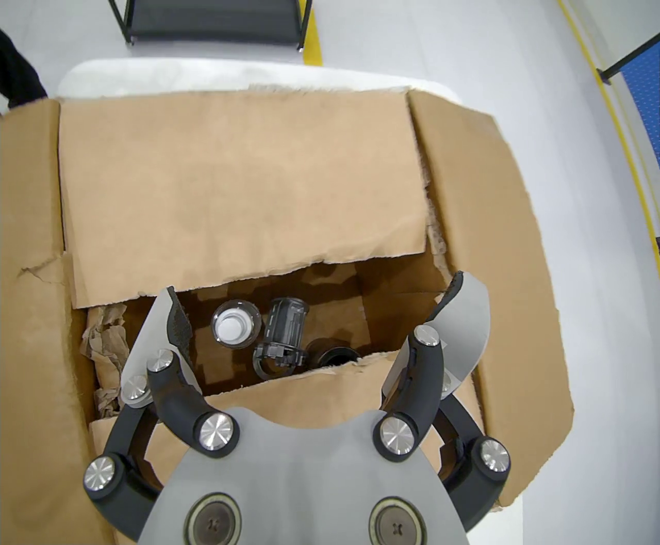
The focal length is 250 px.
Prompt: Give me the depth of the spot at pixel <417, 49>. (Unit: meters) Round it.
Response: 1.27 m

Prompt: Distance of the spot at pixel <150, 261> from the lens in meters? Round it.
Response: 0.14 m

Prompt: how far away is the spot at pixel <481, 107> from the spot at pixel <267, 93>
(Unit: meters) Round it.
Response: 1.68 m

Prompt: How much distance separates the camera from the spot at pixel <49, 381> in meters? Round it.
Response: 0.11 m

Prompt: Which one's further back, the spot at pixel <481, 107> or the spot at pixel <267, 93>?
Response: the spot at pixel <481, 107>

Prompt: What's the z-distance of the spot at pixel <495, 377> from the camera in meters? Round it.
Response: 0.17 m

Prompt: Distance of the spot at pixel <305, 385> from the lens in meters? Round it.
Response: 0.15 m

